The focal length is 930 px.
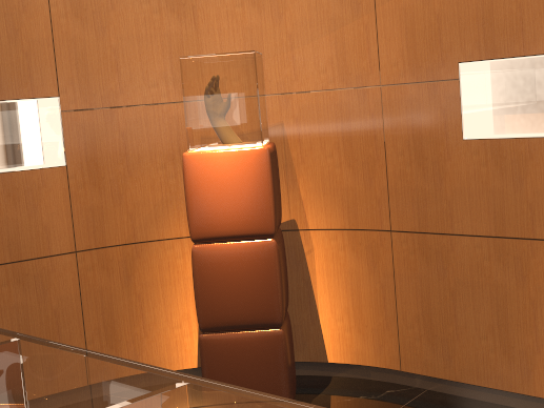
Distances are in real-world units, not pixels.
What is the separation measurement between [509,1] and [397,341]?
2045 millimetres

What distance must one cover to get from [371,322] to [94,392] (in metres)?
3.90

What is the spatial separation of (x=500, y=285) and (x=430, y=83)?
1140 millimetres

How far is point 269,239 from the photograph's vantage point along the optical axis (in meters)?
4.95

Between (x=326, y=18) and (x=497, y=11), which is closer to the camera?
(x=497, y=11)

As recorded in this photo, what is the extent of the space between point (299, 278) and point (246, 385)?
93 centimetres

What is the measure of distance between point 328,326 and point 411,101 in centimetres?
151

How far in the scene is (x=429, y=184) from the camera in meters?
5.10

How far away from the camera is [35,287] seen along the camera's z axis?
546 centimetres

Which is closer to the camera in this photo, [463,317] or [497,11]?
[497,11]

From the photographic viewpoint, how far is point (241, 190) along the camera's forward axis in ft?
16.1

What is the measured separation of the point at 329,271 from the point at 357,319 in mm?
328

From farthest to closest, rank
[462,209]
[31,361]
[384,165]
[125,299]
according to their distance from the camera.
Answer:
[125,299]
[384,165]
[462,209]
[31,361]

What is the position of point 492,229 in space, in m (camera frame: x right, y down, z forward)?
(1.16, 0.13, 4.84)

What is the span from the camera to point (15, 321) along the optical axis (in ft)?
17.8

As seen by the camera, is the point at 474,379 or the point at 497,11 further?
the point at 474,379

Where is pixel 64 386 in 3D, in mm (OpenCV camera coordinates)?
(-400, 353, 1824)

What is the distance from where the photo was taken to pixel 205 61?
488 cm

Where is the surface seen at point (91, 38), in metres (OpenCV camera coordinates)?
(-1.07, -0.98, 5.55)

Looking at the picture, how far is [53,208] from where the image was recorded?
5.50 m

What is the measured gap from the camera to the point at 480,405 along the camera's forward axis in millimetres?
5040

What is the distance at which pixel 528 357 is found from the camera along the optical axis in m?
4.78

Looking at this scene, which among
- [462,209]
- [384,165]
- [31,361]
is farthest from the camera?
[384,165]
